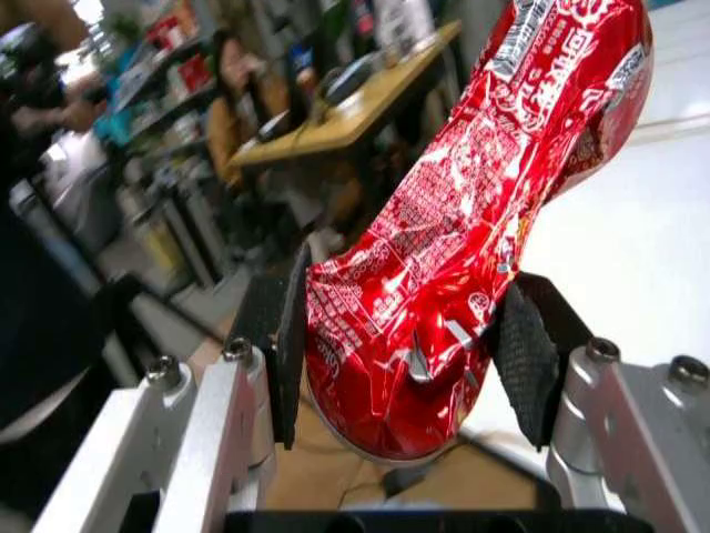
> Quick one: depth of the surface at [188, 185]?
Approx. 2.533 metres.
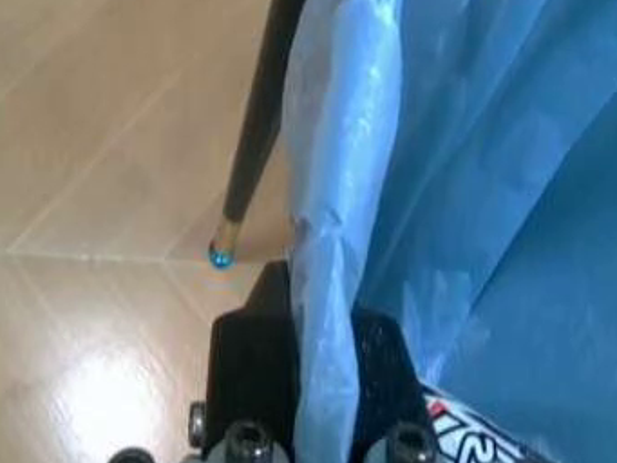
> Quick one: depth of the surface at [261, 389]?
Approx. 0.101 metres.
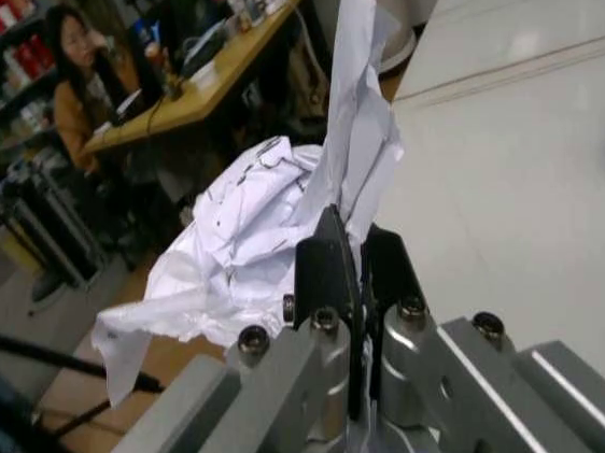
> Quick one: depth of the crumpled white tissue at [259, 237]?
Approx. 0.174 metres.
